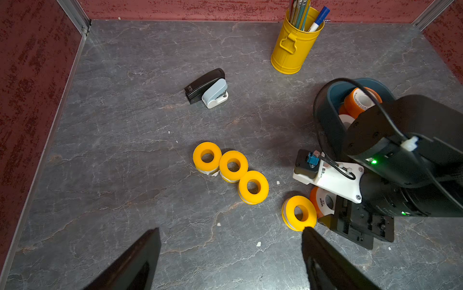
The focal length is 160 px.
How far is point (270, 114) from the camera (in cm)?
40.4
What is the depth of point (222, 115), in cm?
39.2
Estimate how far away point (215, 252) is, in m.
0.29
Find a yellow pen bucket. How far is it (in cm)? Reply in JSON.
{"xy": [295, 42], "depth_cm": 37.5}
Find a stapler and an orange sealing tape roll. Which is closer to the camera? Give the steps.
Stapler: at (196, 89), depth ≈ 37.2 cm
Orange sealing tape roll: at (206, 148), depth ≈ 33.2 cm
Compare the depths: 33.2 < 37.2
Closer: orange sealing tape roll
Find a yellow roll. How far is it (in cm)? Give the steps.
Location: (253, 176)
Edges: (238, 187), (268, 187)
Size in the image = 268 - 238 = 30 px
Physical size ≈ 5.9 cm
Depth = focal length × physical size / size in the image = 160 × 5.9 / 30 = 31.5 cm
